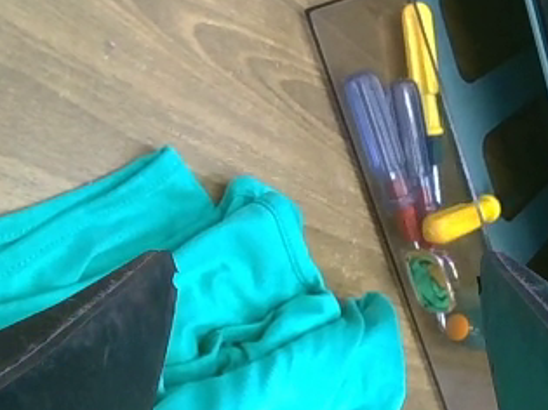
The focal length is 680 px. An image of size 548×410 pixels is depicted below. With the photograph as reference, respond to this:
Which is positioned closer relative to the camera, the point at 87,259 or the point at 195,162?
the point at 87,259

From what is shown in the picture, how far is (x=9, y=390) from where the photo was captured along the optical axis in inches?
3.31

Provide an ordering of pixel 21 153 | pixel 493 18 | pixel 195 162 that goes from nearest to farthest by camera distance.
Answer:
1. pixel 21 153
2. pixel 195 162
3. pixel 493 18

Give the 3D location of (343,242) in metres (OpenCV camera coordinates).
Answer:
(0.040, 0.021, 0.389)

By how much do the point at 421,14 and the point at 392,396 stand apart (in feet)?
0.796

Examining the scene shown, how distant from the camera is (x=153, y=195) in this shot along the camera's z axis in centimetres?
30.3

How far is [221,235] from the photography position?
0.298 metres

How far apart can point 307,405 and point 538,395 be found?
197 mm

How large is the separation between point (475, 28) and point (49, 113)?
30.8 cm

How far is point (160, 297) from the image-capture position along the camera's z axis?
14.5 centimetres

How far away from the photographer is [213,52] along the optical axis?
33.5cm

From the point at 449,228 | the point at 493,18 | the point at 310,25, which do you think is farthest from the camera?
the point at 493,18

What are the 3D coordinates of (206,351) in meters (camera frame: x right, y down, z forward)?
(-0.028, 0.062, 0.296)

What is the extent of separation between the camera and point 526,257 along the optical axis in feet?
1.650

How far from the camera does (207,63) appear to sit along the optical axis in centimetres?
33.3

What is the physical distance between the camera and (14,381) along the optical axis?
0.279ft

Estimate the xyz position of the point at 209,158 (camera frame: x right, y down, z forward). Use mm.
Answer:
(-30, -22, 333)

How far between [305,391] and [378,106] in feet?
0.543

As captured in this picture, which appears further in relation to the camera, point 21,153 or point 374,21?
point 374,21

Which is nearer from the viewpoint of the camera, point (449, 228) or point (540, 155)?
point (449, 228)

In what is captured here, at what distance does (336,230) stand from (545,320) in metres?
0.288

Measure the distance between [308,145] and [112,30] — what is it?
123 mm

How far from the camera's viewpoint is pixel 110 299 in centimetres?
11.7
